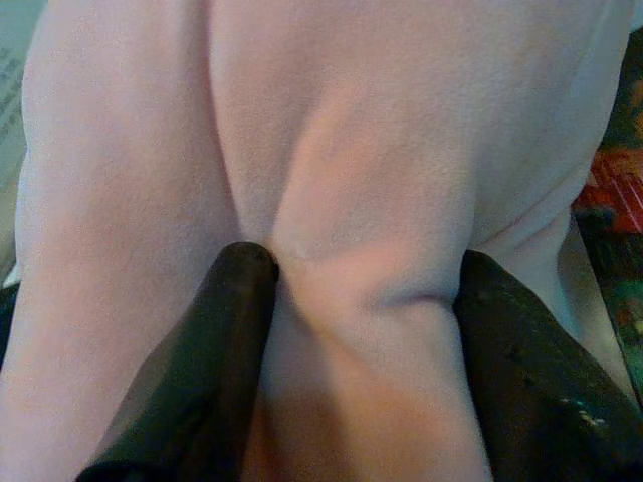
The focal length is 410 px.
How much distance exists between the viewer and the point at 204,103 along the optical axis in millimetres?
85

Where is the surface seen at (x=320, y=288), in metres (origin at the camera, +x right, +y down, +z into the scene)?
(0.000, 0.011, 0.084)

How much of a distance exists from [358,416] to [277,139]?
55 mm

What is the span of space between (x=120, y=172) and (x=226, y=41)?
3.7 centimetres

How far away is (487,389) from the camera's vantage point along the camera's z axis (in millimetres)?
70

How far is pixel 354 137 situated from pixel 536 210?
62 millimetres

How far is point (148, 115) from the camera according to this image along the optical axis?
0.088 meters

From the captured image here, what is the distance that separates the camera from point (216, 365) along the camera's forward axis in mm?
62

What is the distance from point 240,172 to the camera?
0.287 feet

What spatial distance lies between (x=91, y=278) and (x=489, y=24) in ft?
0.308

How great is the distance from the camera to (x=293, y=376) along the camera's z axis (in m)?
0.079

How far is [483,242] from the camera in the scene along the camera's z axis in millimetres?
101

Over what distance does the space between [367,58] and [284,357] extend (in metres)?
0.059

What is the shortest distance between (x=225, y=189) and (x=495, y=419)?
0.069 meters

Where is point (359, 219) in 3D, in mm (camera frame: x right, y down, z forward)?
(7, -3, 79)

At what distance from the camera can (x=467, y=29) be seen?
70mm

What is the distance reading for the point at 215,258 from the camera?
0.307ft

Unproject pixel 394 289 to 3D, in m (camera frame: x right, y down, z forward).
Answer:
(0.014, 0.010, 0.076)
